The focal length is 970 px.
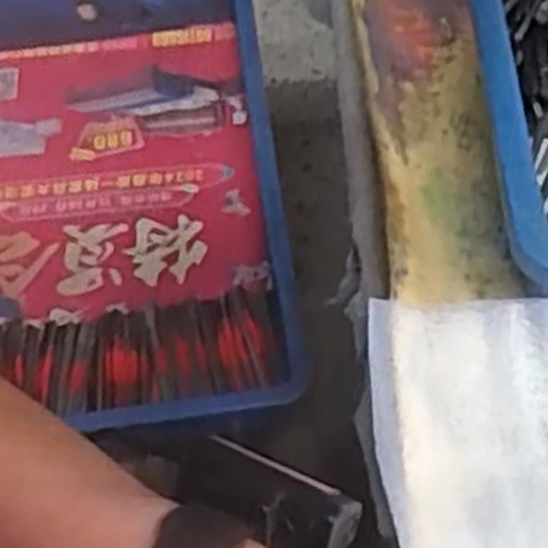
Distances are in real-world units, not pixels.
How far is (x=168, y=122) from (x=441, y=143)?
1.250 feet

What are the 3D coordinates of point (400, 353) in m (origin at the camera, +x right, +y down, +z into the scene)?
(0.057, 0.036, 0.431)

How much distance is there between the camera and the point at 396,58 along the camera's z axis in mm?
558

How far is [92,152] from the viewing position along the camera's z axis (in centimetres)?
84.3

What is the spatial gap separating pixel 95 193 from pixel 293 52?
0.599m

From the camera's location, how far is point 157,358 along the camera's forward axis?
702 mm

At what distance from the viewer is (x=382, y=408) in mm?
408

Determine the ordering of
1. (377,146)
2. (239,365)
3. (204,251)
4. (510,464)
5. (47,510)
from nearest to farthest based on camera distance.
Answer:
(47,510)
(510,464)
(377,146)
(239,365)
(204,251)

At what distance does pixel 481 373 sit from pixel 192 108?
48.7 cm

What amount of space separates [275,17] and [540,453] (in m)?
1.039

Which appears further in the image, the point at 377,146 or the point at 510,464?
the point at 377,146

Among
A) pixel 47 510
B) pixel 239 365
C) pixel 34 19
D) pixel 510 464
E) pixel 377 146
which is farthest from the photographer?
pixel 34 19

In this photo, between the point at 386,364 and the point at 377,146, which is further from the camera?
the point at 377,146

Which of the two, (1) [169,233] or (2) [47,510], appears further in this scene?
(1) [169,233]

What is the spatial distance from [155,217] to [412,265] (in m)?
0.375

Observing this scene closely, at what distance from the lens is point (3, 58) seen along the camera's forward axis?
2.948 feet

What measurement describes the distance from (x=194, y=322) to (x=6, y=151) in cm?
24.5

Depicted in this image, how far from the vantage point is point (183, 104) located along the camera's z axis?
859 mm

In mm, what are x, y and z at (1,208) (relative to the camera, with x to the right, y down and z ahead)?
(-219, -49, 816)

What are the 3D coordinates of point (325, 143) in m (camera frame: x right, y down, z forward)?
(0.065, -0.154, 1.217)

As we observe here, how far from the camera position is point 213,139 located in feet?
2.749

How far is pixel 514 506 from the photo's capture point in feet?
1.309

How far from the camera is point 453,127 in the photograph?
20.47 inches
